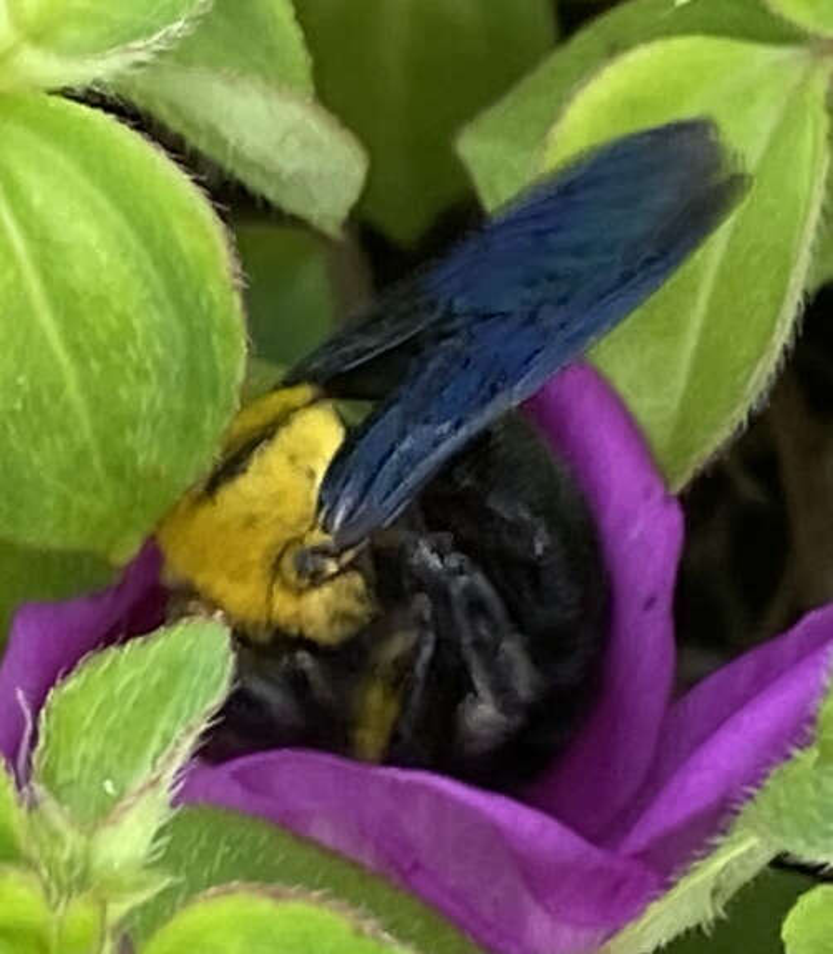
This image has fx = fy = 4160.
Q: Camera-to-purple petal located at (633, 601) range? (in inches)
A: 5.6 in.
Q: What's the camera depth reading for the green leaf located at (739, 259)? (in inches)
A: 5.9 in.
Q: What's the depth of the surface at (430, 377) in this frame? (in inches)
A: 4.9 in.
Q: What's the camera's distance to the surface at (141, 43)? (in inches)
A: 5.4 in.
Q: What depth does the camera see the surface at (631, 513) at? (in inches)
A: 5.6 in.
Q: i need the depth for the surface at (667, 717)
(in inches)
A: 5.7 in.
